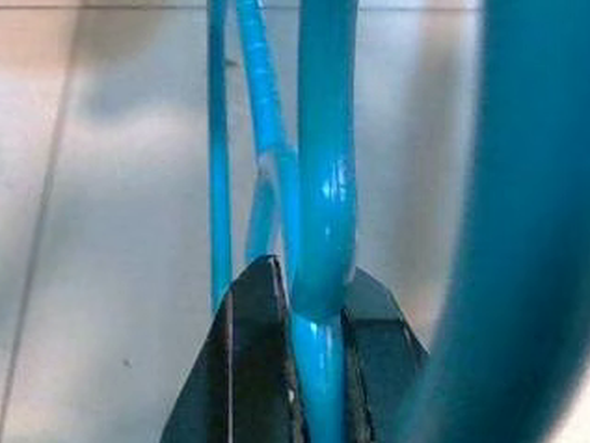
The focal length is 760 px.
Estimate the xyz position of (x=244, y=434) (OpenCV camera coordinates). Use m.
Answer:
(-0.005, 0.020, 0.072)

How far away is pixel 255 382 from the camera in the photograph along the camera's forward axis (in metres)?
0.076

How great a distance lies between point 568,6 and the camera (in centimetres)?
4.2

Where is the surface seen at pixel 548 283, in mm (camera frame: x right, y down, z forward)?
(15, 4, 48)

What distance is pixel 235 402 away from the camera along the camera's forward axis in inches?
2.92

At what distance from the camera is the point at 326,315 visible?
8.0 cm

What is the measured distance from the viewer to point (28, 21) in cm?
84.0

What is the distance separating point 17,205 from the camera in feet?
2.482

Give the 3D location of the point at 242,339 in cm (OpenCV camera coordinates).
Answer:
(-0.6, 1.2, 8.1)

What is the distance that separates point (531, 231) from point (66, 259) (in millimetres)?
732

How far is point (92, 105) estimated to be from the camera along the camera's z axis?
2.622 feet

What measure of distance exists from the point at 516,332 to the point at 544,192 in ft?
0.033

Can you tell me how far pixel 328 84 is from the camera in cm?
7.7

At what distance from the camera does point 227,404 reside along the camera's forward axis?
2.92 inches
